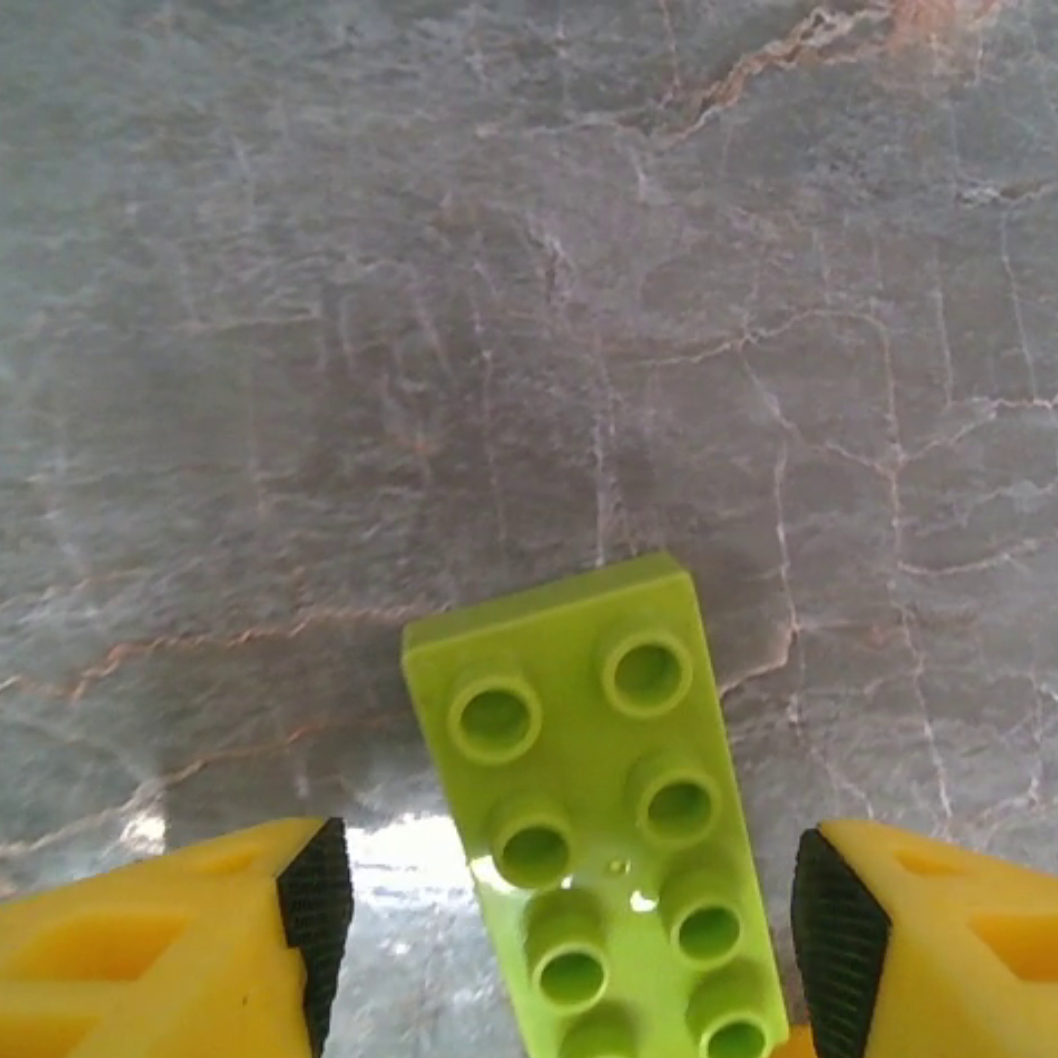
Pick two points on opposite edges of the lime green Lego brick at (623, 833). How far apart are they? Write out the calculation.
Real size ≈ 3.1 cm
Endpoints: (473, 876), (741, 800)
Size in pixels = √((741 - 473)² + (876 - 800)²) = 279 px
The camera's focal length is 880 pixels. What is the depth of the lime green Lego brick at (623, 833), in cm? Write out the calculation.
Distance = focal length × real size / size in pixels = 880 × 3.1 / 279 = 9.8 cm
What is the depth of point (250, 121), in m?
0.085
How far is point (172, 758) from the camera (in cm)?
9.8
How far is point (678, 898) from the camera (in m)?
0.097
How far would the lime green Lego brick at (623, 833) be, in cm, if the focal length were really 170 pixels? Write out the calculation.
Distance = focal length × real size / size in pixels = 170 × 3.1 / 279 = 1.9 cm
